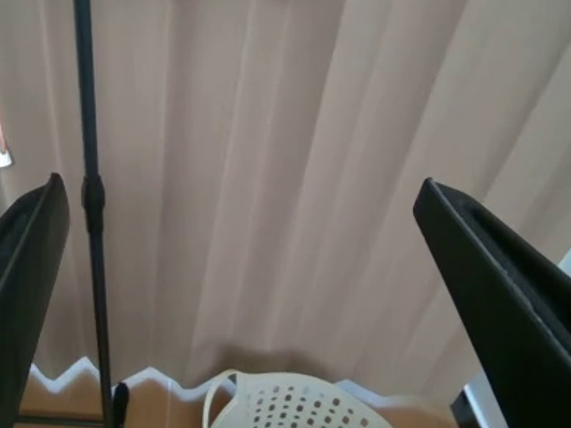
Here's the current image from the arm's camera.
Say which is more distant from the camera: the spot at (198, 269) or the spot at (89, 346).
1. the spot at (198, 269)
2. the spot at (89, 346)
2. the spot at (89, 346)

Compute the depth of the spot at (396, 251) in camera coordinates.
1. 63.9 centimeters
2. 113.2 centimeters
2. 113.2 centimeters

Please tell me the depth of the spot at (185, 9) as seen from the camera.
1. 75.8 centimeters
2. 134.6 centimeters
1. 75.8 centimeters

